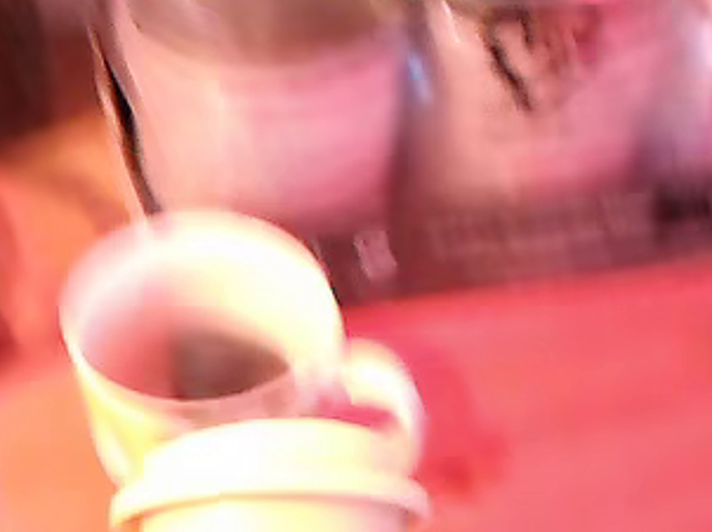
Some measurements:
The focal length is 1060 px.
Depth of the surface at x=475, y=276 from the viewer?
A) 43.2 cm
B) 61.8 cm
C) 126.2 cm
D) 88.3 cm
A
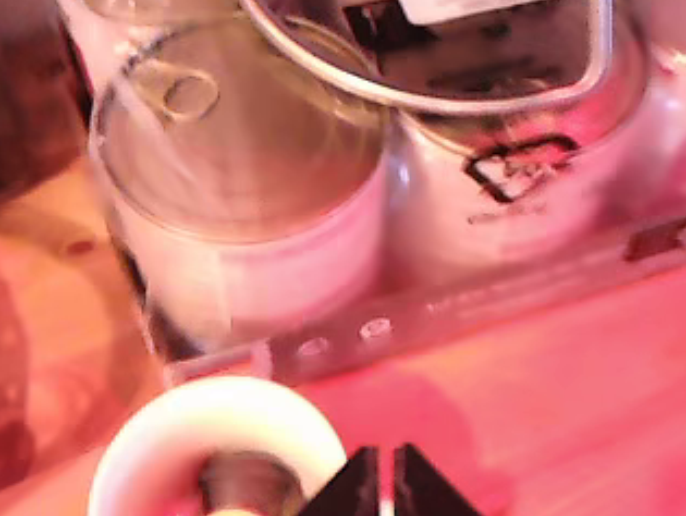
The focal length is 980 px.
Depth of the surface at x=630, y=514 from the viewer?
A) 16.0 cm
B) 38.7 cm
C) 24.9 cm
B
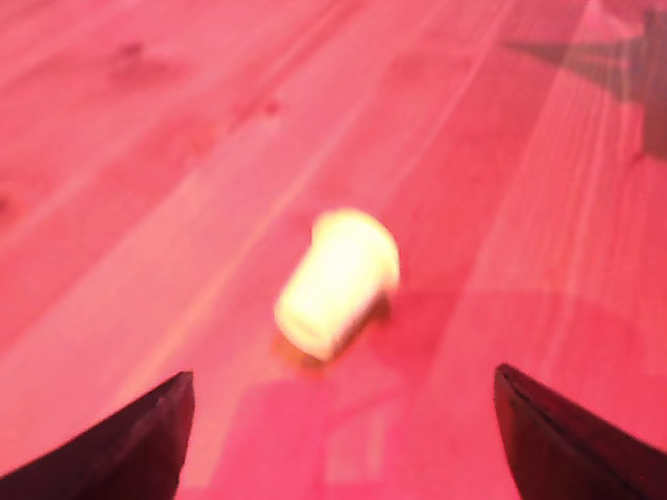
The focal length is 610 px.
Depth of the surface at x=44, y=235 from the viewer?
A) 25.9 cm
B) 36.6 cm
A
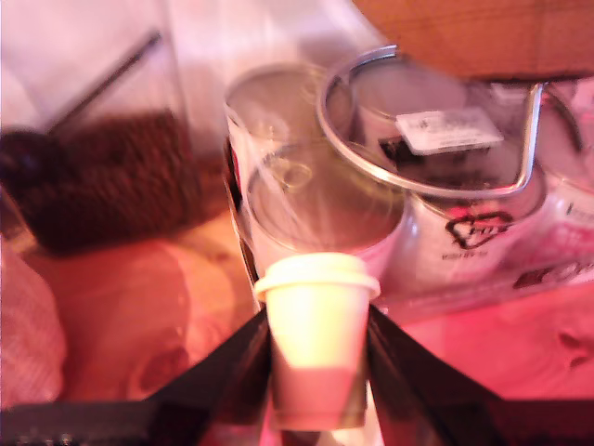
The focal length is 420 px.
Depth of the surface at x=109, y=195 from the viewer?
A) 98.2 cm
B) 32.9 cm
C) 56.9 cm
B
